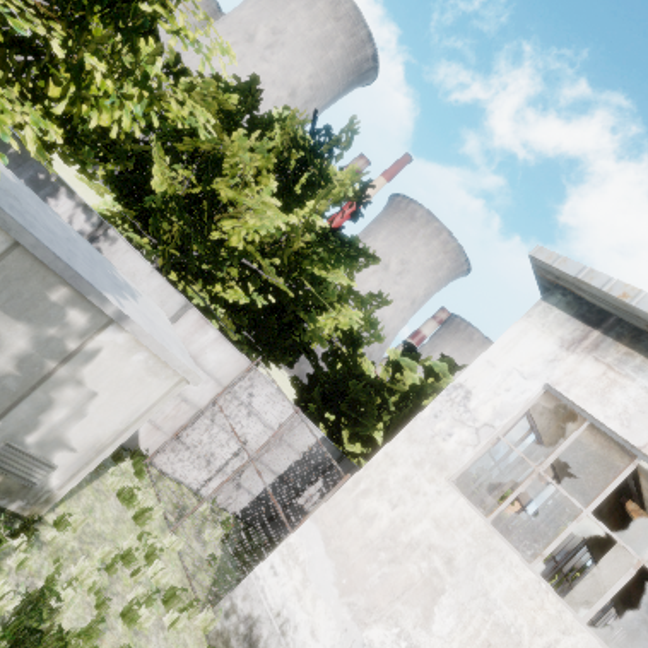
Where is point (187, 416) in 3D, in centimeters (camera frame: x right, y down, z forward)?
(-364, 232, 1449)

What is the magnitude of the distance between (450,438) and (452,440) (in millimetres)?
45

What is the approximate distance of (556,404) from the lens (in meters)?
14.2

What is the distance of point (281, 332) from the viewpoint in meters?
18.8

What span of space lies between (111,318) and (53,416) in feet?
5.65

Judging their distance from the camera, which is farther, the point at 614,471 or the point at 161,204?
the point at 614,471

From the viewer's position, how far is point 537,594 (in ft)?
30.5

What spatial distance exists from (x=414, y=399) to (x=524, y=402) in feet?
32.4

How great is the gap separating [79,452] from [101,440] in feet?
1.17

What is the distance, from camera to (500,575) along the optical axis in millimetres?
9652

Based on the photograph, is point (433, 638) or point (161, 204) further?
point (161, 204)

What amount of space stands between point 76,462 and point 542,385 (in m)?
8.40

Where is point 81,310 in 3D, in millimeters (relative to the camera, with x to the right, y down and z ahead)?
(-3304, -210, 7181)

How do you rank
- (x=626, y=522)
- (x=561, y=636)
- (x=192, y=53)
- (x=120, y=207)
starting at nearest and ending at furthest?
(x=561, y=636)
(x=120, y=207)
(x=626, y=522)
(x=192, y=53)

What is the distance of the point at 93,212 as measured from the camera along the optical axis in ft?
33.5

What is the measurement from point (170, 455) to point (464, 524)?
8023 millimetres

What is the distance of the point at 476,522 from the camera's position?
1020 cm

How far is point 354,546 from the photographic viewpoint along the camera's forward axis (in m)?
10.9

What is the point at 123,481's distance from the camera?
12.2 meters

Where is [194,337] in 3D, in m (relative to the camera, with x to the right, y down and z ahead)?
(-3.21, 0.27, 13.23)

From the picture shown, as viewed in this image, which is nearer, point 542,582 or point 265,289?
point 542,582

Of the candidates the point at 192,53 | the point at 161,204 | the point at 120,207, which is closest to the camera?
the point at 161,204

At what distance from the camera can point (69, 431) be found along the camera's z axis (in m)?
8.14
